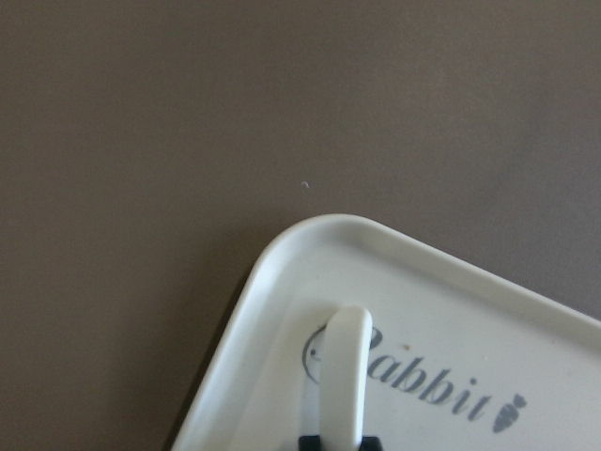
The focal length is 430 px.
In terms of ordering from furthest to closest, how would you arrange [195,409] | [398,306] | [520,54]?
[520,54], [398,306], [195,409]

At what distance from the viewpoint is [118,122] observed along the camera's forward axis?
0.17 metres

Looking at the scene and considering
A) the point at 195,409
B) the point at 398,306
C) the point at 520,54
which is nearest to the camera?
the point at 195,409

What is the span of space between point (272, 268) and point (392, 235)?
4.7 centimetres

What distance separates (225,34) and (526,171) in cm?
14.0

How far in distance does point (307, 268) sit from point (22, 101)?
0.13m

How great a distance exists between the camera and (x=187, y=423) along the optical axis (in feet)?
0.48

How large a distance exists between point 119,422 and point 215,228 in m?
0.08

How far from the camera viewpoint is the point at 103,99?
0.17 meters

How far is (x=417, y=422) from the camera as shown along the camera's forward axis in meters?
0.16

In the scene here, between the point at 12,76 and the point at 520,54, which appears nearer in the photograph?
the point at 12,76

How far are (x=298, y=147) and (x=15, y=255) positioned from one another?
0.376 ft

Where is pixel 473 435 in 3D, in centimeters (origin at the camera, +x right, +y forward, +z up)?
(6.5, 16.4, -8.0)

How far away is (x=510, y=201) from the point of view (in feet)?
0.60

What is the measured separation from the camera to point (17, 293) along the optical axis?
159 mm

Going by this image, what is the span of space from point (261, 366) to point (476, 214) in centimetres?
10.6

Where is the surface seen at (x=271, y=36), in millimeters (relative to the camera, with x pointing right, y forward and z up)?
(-13, 184, 80)

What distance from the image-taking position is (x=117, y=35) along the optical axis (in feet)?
0.58

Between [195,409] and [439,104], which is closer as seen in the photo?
[195,409]

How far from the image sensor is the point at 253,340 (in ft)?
0.53

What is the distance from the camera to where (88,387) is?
0.16 metres

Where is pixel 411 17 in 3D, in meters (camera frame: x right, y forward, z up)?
(0.049, 0.191, 0.091)
